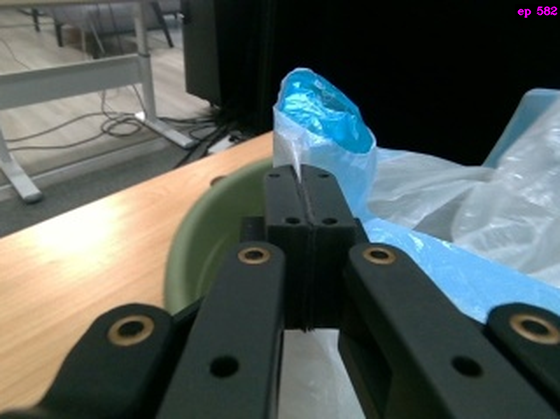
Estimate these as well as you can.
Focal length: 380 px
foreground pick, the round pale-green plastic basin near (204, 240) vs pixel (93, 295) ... round pale-green plastic basin near (204, 240)
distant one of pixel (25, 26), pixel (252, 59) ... pixel (25, 26)
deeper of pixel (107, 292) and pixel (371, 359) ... pixel (107, 292)
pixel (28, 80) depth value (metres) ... 1.576
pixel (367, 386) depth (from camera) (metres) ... 0.073
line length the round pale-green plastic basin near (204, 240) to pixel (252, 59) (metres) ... 1.697
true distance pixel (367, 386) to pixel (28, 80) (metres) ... 1.940
